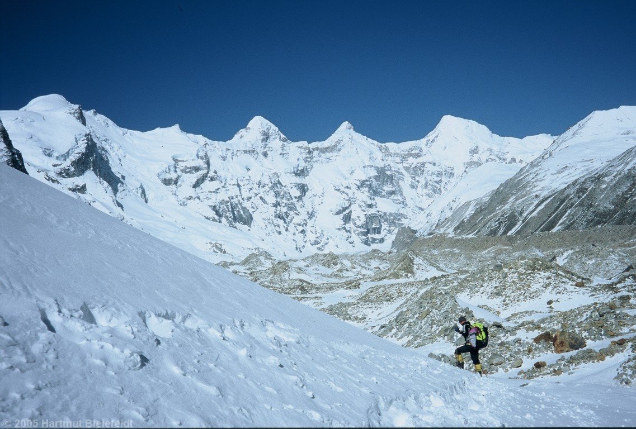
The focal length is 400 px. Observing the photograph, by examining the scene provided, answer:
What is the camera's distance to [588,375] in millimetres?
10672

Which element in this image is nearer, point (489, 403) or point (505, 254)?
point (489, 403)

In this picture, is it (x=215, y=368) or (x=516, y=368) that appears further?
(x=516, y=368)

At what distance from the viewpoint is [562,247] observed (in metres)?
62.5

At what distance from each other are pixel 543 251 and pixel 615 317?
55.7 meters

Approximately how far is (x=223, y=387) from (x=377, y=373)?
3.83 meters

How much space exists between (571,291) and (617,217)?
53.3 metres

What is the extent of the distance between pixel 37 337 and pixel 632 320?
55.6 feet

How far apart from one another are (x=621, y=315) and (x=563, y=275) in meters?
10.6

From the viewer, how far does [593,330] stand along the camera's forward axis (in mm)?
13281

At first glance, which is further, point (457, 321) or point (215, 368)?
point (457, 321)

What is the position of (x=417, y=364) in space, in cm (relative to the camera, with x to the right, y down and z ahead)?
(244, 369, 973)

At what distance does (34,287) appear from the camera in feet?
15.9

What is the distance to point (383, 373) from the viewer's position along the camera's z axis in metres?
7.87

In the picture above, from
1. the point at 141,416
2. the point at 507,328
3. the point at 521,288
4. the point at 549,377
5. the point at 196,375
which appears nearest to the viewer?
the point at 141,416

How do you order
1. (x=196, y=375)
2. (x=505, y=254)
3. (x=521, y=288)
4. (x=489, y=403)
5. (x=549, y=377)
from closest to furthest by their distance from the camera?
(x=196, y=375)
(x=489, y=403)
(x=549, y=377)
(x=521, y=288)
(x=505, y=254)

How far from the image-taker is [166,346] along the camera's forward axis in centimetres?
527

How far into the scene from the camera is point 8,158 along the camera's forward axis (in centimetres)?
2684

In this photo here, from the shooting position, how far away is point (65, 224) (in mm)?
7508

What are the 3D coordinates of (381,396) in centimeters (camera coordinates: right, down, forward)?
(99, 285, 619)

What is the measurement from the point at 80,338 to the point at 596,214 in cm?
7923

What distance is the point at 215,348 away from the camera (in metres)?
5.82

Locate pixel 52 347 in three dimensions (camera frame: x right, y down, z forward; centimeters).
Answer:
(-279, 140, 417)
